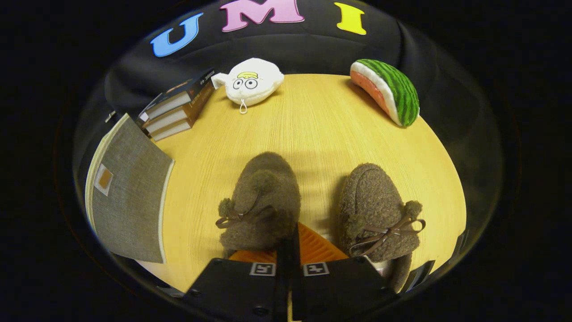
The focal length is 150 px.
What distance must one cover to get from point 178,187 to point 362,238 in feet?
1.027

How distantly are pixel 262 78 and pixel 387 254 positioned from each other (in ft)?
1.407

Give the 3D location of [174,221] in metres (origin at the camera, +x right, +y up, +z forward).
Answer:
(-0.209, -0.114, 0.186)

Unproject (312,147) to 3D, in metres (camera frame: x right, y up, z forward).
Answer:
(0.039, 0.039, 0.253)

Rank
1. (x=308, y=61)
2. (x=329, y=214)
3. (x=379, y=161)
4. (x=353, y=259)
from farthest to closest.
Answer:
(x=308, y=61) → (x=379, y=161) → (x=329, y=214) → (x=353, y=259)

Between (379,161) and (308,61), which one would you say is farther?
(308,61)

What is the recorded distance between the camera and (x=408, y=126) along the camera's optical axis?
273 millimetres

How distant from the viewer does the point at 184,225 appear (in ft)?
0.601

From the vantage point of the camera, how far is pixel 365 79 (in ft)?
0.918

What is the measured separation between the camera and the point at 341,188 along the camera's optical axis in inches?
8.05

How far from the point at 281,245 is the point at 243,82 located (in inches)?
14.22

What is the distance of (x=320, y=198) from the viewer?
0.653ft

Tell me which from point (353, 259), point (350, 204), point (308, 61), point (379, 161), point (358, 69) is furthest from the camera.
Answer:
point (308, 61)

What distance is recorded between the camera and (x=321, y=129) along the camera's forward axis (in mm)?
276

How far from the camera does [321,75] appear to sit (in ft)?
1.499

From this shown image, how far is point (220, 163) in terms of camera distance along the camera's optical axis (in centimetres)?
25.1

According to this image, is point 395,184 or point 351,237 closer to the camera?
point 351,237

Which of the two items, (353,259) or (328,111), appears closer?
(353,259)

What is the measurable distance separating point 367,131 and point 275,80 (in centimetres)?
26.0

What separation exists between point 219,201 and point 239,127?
0.619 feet

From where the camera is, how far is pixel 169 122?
0.898ft

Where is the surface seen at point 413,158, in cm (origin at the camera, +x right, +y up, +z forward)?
(25.2, 1.9, 22.0)

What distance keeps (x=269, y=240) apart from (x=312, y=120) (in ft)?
0.883
